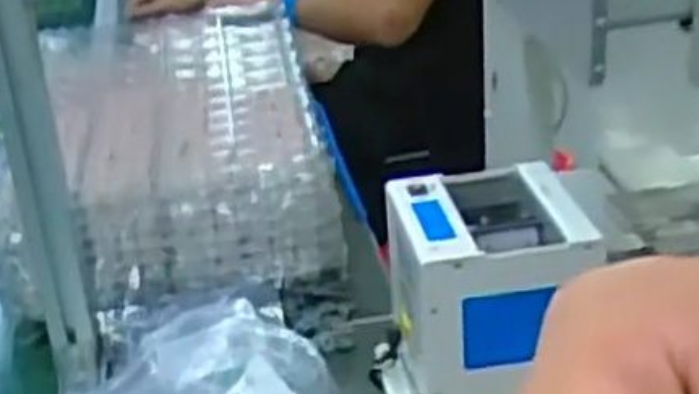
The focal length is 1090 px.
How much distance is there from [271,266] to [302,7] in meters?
0.587

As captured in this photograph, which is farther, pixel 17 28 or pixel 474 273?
pixel 17 28

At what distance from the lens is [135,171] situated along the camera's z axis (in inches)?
43.25

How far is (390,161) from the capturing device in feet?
5.569

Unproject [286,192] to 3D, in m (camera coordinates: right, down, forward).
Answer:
(-0.062, -0.005, 1.061)

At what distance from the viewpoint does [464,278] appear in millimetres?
717

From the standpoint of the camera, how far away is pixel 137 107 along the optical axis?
4.332 ft

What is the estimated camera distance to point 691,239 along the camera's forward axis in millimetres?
926

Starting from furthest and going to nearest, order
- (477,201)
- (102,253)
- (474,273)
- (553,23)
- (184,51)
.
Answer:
(184,51)
(102,253)
(553,23)
(477,201)
(474,273)

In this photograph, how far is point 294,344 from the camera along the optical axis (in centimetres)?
85.6

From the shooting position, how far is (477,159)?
1.858 m

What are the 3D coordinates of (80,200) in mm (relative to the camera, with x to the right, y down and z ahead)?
(-263, 3, 1058)

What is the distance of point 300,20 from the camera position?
1606 mm

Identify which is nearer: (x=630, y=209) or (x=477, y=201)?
(x=477, y=201)

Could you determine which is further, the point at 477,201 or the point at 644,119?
the point at 644,119

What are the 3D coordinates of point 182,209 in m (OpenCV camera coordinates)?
(-0.166, 0.013, 1.079)

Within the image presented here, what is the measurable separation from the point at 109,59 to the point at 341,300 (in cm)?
50.1

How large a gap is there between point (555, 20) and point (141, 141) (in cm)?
58.5

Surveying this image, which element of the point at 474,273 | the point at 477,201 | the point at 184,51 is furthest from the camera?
the point at 184,51

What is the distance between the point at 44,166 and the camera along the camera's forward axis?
0.948 meters

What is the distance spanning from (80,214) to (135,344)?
147 mm

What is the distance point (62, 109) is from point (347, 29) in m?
0.487

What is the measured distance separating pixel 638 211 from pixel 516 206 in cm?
20.3
